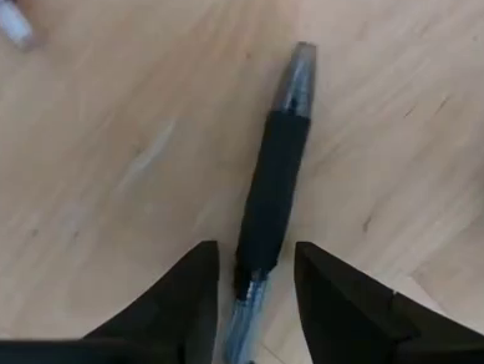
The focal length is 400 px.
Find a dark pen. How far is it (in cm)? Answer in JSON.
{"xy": [268, 186], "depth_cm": 8.9}
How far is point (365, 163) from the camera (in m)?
0.092
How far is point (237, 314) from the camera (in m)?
0.101
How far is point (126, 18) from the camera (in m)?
0.077
